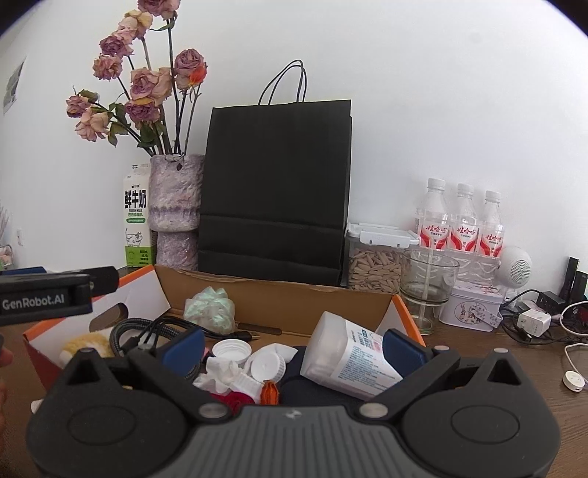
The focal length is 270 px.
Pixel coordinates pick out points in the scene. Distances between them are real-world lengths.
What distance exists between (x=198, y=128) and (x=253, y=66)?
0.616 feet

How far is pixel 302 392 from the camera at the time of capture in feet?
0.613

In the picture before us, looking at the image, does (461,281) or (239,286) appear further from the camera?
(461,281)

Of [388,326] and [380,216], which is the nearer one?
[388,326]

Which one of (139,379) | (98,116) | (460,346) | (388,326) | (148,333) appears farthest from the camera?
(98,116)

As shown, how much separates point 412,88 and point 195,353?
1.842 feet

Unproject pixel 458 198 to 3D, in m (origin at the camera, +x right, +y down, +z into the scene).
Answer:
(0.300, -0.124, 0.426)

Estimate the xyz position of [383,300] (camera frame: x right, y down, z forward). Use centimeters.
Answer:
(10.5, 4.2, 31.3)

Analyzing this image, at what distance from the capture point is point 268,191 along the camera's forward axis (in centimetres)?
42.9

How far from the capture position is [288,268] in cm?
44.7

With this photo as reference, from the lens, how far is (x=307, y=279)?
1.453ft

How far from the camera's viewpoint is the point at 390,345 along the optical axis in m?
0.121

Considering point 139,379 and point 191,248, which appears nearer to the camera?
point 139,379

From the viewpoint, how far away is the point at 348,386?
18.3cm

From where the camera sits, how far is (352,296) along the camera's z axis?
317 millimetres

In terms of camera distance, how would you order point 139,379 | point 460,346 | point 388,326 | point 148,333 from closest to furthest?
point 139,379
point 148,333
point 388,326
point 460,346

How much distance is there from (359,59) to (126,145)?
2.035 feet

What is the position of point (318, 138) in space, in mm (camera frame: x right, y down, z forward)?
(36, -193, 384)

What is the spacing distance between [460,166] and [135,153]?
76.6cm

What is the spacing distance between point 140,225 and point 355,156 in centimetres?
47.0

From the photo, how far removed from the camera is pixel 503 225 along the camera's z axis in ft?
1.328

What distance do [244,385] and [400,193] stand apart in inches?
17.21

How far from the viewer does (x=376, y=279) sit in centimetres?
42.2
